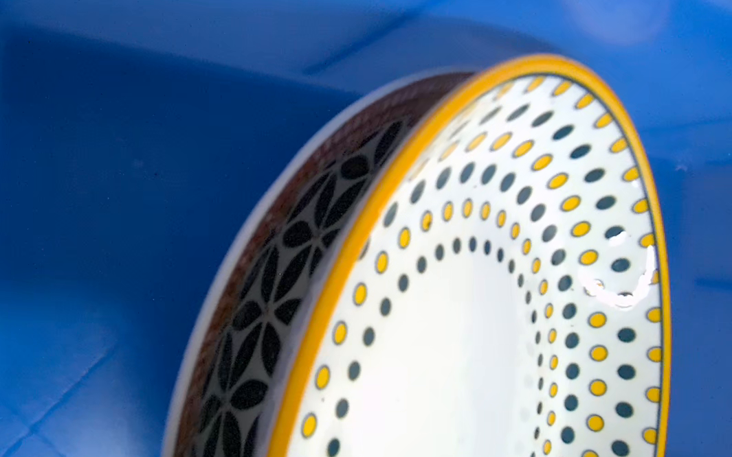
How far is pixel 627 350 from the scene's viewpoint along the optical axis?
0.703 feet

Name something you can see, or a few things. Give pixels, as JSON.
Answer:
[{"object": "round black-and-white lattice plate", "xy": [272, 302]}]

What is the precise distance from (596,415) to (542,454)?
0.086 feet

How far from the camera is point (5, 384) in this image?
108mm

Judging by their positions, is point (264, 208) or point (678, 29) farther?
point (678, 29)

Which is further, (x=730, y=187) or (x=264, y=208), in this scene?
(x=730, y=187)

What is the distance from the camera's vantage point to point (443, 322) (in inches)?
6.40

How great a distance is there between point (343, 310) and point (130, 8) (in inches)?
3.48

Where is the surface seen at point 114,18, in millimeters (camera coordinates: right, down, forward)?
(-64, -51, 107)

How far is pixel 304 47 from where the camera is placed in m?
0.130

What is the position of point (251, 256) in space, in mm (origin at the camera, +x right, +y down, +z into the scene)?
(-24, 5, 93)

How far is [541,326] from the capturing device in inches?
8.27

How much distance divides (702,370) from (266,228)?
0.282m

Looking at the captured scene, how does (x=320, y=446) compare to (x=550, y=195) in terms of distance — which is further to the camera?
(x=550, y=195)

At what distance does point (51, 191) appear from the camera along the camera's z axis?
0.371 feet

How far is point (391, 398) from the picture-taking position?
14.4 cm

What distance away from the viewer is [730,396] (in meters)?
0.283

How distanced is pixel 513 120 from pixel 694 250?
0.661 feet
